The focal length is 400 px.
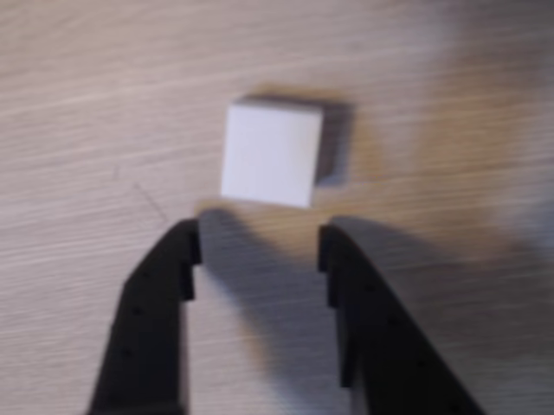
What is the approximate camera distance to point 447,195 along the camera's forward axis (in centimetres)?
10.2

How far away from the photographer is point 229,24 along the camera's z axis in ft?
0.305

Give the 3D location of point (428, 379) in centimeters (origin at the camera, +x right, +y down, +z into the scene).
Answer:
(3.0, 3.5, 6.3)

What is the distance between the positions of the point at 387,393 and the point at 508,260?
73 millimetres

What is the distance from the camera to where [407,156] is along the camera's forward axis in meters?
0.100

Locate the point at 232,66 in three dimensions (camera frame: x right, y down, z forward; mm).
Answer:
(-9, -33, 96)

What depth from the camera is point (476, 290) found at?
111 millimetres

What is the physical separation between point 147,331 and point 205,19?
7.6 centimetres

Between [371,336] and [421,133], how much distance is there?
5.4cm

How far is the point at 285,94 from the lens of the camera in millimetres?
97

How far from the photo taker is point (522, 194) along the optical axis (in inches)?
3.87

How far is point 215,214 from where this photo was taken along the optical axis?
111 mm

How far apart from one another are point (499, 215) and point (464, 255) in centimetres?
1.7

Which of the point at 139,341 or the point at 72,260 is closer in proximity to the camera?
the point at 139,341

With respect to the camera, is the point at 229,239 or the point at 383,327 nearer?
the point at 383,327

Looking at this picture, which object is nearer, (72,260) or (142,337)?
(142,337)

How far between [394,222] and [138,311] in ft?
0.233

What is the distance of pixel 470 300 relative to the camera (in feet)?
0.369

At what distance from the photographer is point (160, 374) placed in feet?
0.213

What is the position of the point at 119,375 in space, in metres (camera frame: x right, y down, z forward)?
(-0.028, 0.034, 0.064)

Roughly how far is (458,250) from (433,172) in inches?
1.05
